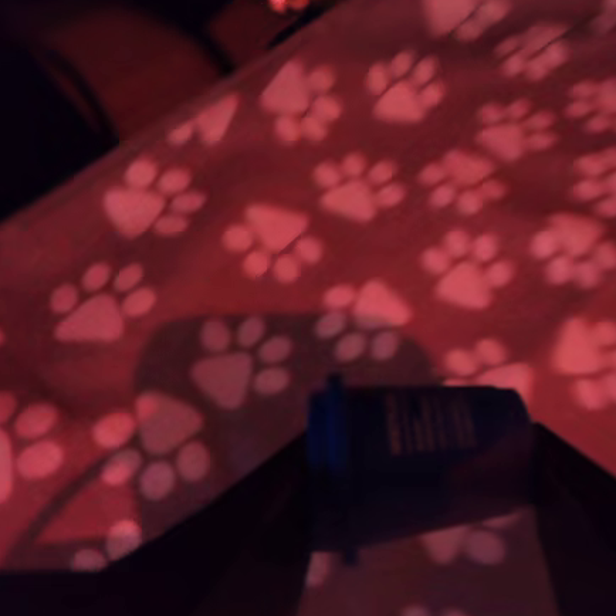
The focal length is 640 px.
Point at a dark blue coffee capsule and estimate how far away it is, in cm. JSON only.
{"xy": [412, 462], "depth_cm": 11.0}
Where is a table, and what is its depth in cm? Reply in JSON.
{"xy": [535, 215], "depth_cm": 25.0}
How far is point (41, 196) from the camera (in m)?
0.219
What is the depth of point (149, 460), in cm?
19.4
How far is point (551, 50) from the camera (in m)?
0.287
